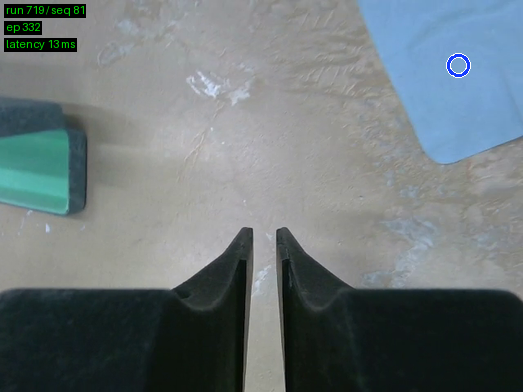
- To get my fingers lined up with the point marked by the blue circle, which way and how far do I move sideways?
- right by 4 inches
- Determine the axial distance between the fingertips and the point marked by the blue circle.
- ~3 inches
